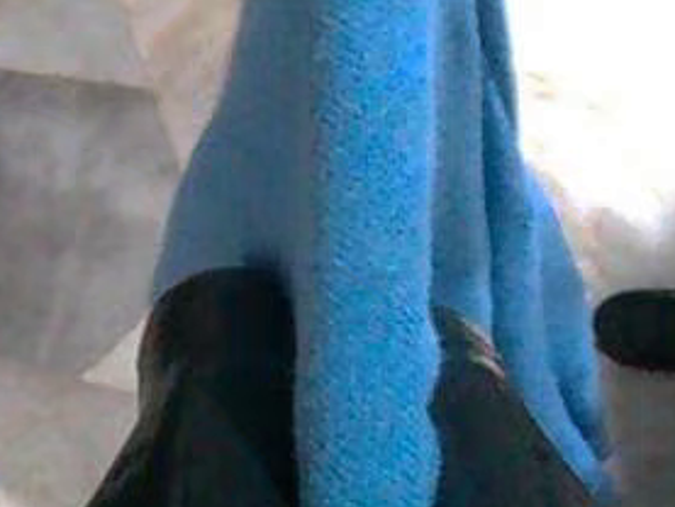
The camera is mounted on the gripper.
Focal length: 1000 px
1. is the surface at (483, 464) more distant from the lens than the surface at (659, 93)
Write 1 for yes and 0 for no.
0
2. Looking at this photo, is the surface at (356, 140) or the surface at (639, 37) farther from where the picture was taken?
Of the surface at (356, 140) and the surface at (639, 37), the one sitting further away is the surface at (639, 37).
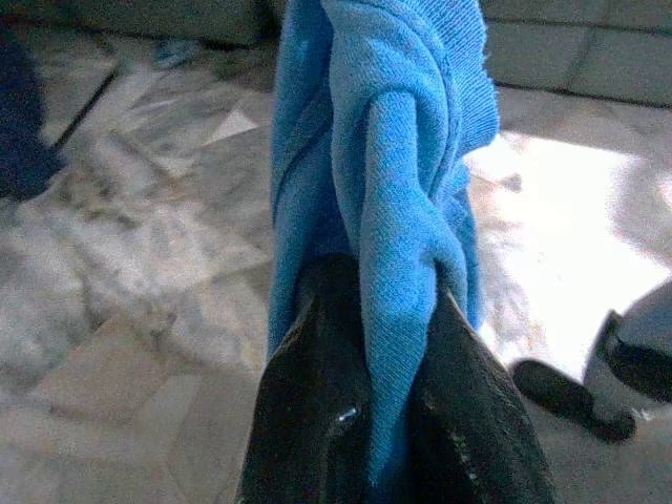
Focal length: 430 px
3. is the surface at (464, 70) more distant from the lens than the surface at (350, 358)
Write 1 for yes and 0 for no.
1
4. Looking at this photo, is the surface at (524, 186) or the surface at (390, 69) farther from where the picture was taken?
Of the surface at (524, 186) and the surface at (390, 69), the one sitting further away is the surface at (524, 186).
